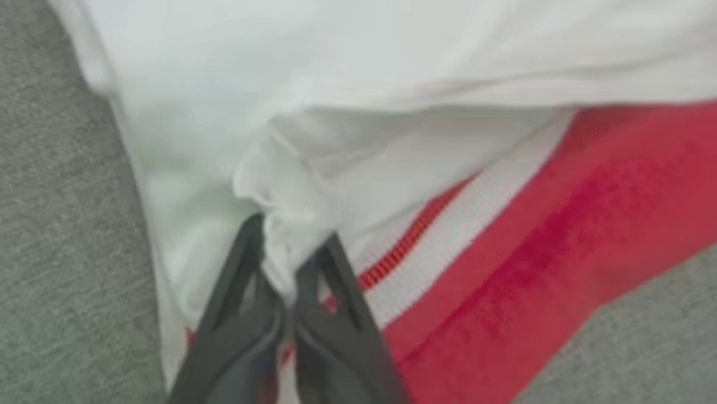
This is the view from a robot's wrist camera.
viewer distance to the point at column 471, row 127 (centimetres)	11.9
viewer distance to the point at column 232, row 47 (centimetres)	10.2
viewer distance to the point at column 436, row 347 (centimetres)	12.6
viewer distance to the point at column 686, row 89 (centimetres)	13.1
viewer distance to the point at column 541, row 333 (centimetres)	13.1
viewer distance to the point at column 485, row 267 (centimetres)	12.6
